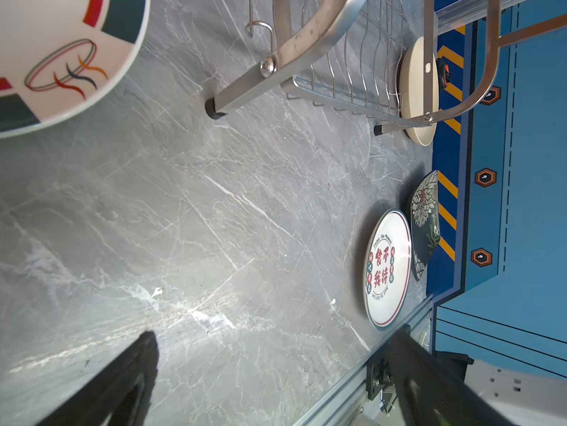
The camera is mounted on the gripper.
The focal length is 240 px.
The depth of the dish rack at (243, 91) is 15.8 cm.
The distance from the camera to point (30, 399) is 13.2 cm.
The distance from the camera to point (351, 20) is 10.6 cm.
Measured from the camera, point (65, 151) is 13.6 cm away.
